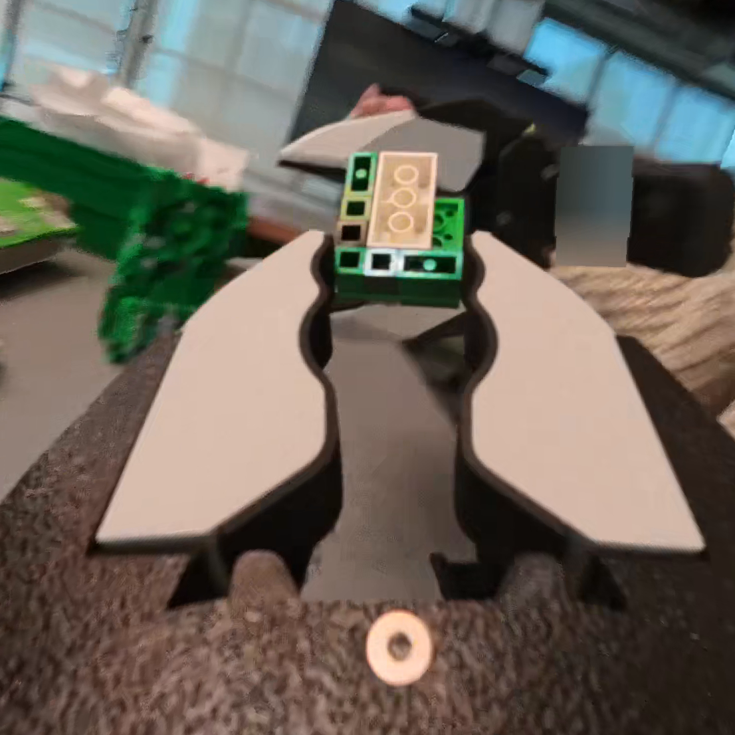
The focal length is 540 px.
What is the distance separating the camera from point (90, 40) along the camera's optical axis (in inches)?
142.79

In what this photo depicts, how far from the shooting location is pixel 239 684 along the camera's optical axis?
5.3 centimetres

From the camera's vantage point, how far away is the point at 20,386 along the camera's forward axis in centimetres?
34.0

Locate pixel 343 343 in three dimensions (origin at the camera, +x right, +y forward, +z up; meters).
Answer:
(-0.027, 0.678, 0.040)

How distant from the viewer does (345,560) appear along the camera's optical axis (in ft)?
0.948

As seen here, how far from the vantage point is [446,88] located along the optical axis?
9.138ft

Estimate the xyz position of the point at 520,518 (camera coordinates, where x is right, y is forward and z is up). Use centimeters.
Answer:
(2.0, 7.1, -1.8)

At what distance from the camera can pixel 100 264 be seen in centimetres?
65.9

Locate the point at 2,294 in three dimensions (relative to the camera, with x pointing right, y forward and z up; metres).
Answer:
(-0.306, 0.464, 0.069)

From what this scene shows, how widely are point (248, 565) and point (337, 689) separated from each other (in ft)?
0.056

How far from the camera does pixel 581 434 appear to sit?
0.077 meters

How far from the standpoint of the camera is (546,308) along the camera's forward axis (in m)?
0.098

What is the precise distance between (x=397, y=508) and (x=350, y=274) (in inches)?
9.67

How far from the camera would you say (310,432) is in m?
0.079
